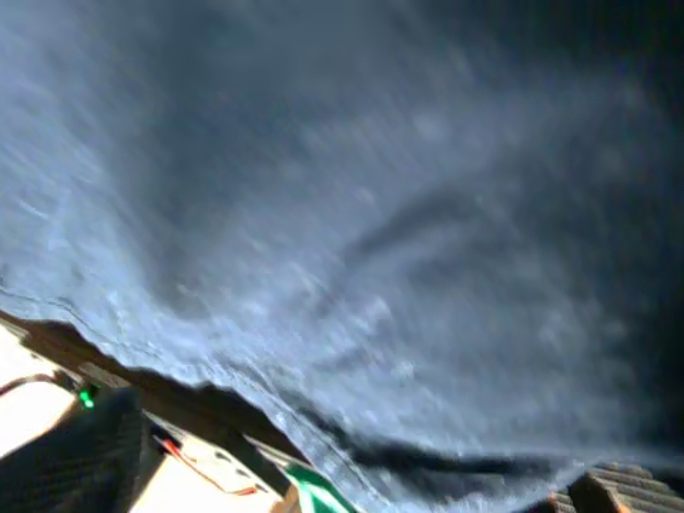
[request] Guess how far point (394, 116) is from the lens. Tell me briefly.
[reply] The depth of point (394, 116) is 6.3 centimetres.
[request] Okay, point (505, 438) versus point (449, 109): which one's closer to the camera? Use a full sentence.
[reply] Between point (505, 438) and point (449, 109), the lens is nearest to point (449, 109).
[request] What's the z-distance of point (161, 480) from the camera? Tell me briefly.
[reply] Point (161, 480) sits 25.6 centimetres from the camera.
[request] Depth-wise, which is further back, point (428, 106) or point (309, 183)? Use a full sentence.
[reply] In terms of distance to the camera, between point (428, 106) and point (309, 183) the larger belongs to point (309, 183).
[request] Estimate the camera's range to point (251, 348). Tell me briefly.
[reply] In camera coordinates, point (251, 348) has a depth of 11.0 centimetres.
[request] Kindly provide the distance between point (505, 438) and point (309, 183). Tell me briefly.
[reply] Point (505, 438) and point (309, 183) are 5.8 centimetres apart.
[request] Measure how far point (394, 116) and point (428, 106) are from each other. Use a full sentence.
[reply] The real-world distance between point (394, 116) and point (428, 106) is approximately 0.5 centimetres.
